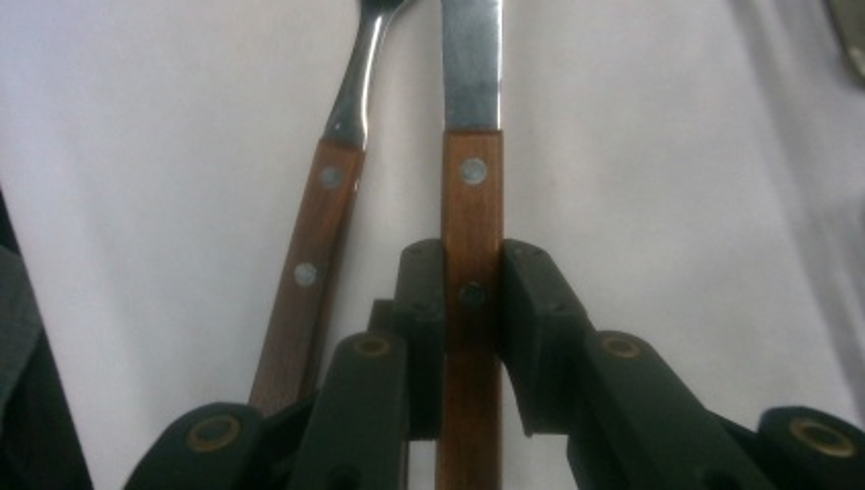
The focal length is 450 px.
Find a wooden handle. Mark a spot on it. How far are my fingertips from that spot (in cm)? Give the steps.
Where the fingertips would meet: at (467, 271), depth ≈ 11.2 cm
Wooden handle: at (290, 360), depth ≈ 12.5 cm
Ahead = object depth - fingertip depth = 12.5 - 11.2 = 1.3 cm
Right of the fingertips ≈ -4.9 cm
Down from the fingertips ≈ 2.6 cm
Total distance = √(ahead² + right² + down²) = √(1.3² + (-4.9)² + 2.6²) = 5.7 cm
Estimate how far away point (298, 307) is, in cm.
12.6
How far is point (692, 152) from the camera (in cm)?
13.2
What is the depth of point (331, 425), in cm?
5.2
